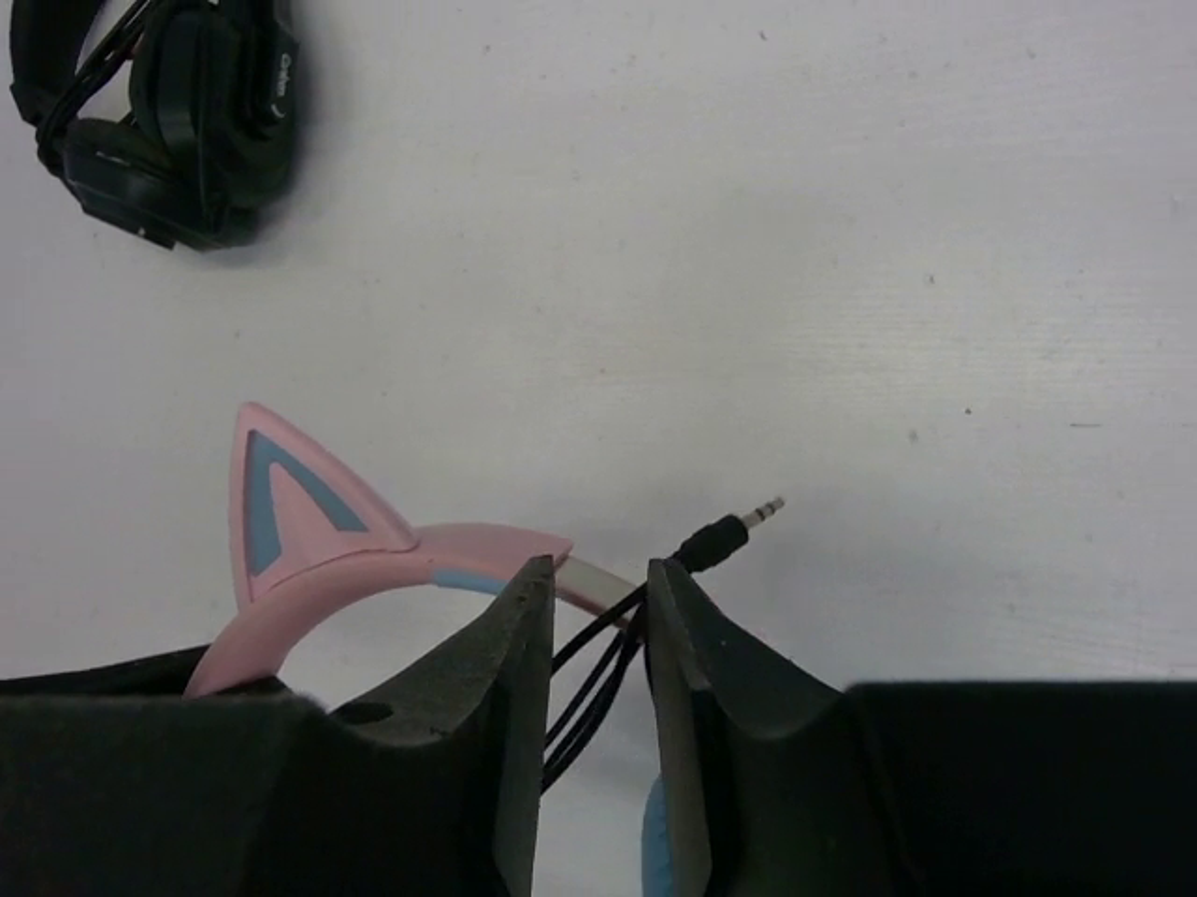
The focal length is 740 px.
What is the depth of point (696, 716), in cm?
7.7
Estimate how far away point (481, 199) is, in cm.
35.8
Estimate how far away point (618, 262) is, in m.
0.338
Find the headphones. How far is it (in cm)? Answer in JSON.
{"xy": [184, 172], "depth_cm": 33.8}
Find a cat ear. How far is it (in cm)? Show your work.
Position in the image: (302, 509)
Edge pixels: (275, 414), (325, 563)
Apparent size = sqrt((325 - 275)^2 + (563 - 414)^2) = 157 px
Real size ≈ 3.5 cm
Depth = focal length * real size / apparent size = 740 * 3.5 / 157 = 16.5 cm
